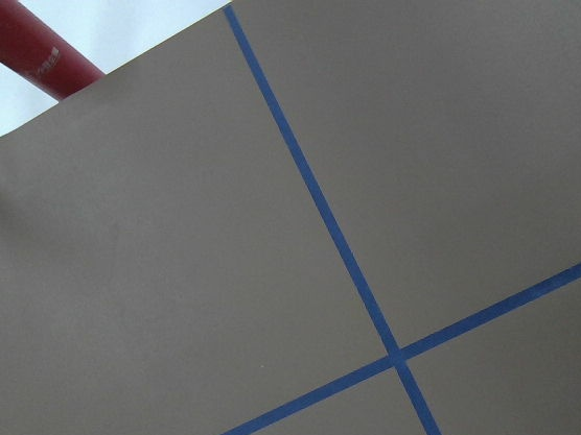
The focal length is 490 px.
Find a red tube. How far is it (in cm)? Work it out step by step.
Location: (42, 63)
Opposite edges: (20, 75), (56, 33)
Size in pixels = √((56 - 20)² + (75 - 33)²) = 55 px
True size ≈ 6.1 cm
Depth = focal length · true size / size in pixels = 490 · 6.1 / 55 = 54.3 cm
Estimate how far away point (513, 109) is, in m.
0.412
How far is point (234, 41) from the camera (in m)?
0.492
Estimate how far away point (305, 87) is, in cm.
46.2
